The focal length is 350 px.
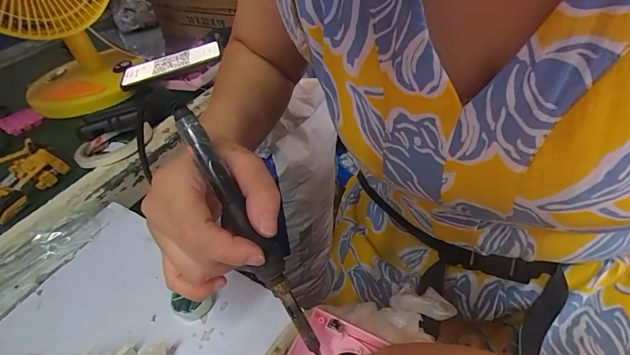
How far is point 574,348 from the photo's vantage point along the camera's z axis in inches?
12.12

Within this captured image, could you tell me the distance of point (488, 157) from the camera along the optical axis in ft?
0.68

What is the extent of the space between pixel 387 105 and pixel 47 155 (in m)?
0.43

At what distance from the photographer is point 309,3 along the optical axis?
237mm

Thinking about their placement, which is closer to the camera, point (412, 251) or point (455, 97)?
point (455, 97)

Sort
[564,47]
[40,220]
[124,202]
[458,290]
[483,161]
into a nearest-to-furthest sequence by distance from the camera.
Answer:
[564,47]
[483,161]
[458,290]
[40,220]
[124,202]

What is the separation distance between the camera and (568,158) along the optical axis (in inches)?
7.33

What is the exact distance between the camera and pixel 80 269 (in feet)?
1.16

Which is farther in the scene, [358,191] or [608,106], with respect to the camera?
[358,191]

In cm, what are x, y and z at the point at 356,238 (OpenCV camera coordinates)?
(5.0, 7.2, 41.4)

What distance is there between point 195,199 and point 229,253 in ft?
0.12

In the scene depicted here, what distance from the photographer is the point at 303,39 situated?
0.915 ft

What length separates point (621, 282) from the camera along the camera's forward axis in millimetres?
335

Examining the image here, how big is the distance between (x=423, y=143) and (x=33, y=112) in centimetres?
63.1

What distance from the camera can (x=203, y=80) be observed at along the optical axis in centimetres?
55.1

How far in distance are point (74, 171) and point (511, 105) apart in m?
0.49

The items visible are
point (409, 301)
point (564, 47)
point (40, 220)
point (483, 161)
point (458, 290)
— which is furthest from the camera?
point (40, 220)

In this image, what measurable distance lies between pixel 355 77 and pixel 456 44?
6.4 centimetres

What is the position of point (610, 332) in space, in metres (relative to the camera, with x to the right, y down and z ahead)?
(0.262, 0.138, 0.312)

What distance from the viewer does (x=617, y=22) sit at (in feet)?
0.50

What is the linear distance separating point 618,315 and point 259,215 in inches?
13.50

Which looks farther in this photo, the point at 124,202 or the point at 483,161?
the point at 124,202

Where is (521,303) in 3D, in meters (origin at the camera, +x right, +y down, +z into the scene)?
(0.195, 0.119, 0.331)
